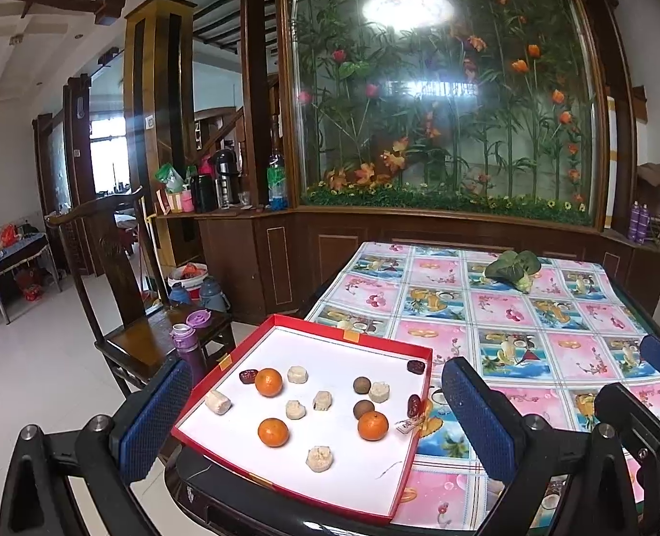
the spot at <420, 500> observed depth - 0.22 metres
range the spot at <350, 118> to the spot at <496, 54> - 0.91 metres
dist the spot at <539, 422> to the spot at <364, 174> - 1.58 metres
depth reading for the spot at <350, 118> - 1.47 metres
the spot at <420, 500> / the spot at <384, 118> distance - 1.58 metres
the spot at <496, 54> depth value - 1.07 metres
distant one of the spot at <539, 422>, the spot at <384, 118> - The spot at <384, 118>
